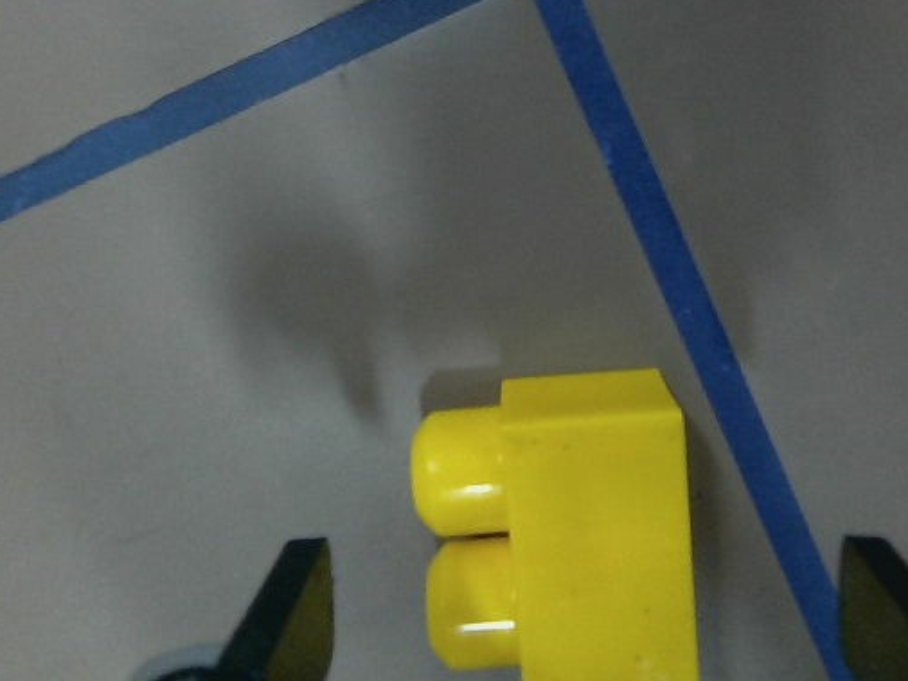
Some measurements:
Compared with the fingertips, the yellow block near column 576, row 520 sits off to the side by 0.2 centimetres left.
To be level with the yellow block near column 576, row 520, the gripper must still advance 0.9 centimetres.
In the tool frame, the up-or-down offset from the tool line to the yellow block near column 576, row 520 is 0.2 centimetres up.
